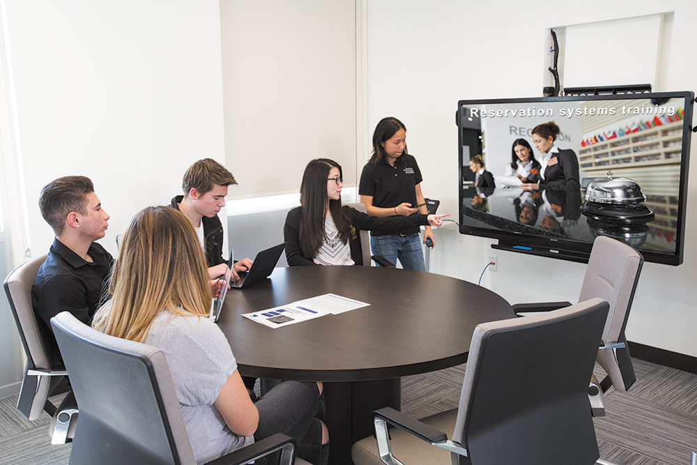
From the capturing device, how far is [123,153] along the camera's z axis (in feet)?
11.5

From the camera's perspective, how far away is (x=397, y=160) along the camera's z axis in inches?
165

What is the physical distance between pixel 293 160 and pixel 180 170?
45.9 inches

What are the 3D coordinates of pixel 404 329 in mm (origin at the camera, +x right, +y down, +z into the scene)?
(202, 350, 2197)

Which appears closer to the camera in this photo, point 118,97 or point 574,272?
point 118,97

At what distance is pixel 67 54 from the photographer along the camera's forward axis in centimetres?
323

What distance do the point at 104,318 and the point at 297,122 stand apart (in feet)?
10.9

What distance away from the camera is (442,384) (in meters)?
3.68

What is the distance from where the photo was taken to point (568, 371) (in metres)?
1.66

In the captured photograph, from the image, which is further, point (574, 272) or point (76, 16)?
point (574, 272)

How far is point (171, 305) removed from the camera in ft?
5.06

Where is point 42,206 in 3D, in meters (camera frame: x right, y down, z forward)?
(-1.18, -0.10, 2.35)

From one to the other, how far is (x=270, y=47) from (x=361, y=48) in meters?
1.00

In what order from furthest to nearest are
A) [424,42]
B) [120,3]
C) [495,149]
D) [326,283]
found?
[424,42] > [495,149] > [120,3] > [326,283]

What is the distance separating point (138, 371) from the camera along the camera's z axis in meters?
1.31

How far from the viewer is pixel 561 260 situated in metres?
4.25

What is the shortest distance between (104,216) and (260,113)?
2.22 metres

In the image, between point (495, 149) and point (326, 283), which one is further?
point (495, 149)

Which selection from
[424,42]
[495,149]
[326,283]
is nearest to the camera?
[326,283]

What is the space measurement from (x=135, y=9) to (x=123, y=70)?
353 millimetres

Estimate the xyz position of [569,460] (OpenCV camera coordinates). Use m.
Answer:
(0.62, 0.64, 1.72)

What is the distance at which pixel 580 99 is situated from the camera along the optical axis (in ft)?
11.8

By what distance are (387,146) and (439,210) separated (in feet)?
3.73
